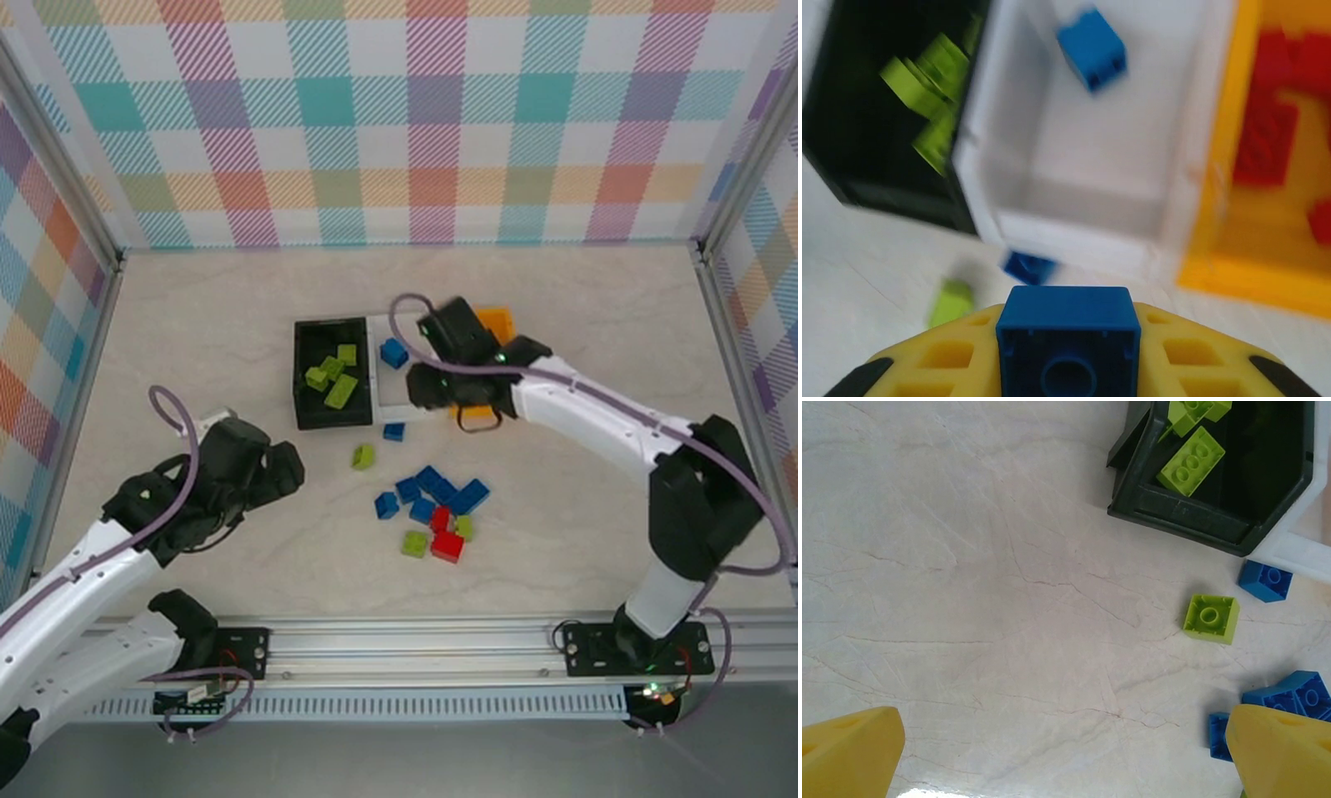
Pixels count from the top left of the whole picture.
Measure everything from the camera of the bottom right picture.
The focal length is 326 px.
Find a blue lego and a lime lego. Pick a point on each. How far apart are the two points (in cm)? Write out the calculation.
Blue lego: at (1265, 580), depth ≈ 26.7 cm
Lime lego: at (1211, 618), depth ≈ 24.9 cm
Gap across the image ≈ 6.1 cm
Depth gap = 26.7 - 24.9 = 1.8 cm
Straight-line distance = √(gap across the image² + depth gap²) = √(6.1² + 1.8²) = 6.4 cm
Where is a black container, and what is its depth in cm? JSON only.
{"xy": [1199, 517], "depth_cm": 23.2}
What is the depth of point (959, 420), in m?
0.237
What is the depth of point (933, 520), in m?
0.222
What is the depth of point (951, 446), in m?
0.233
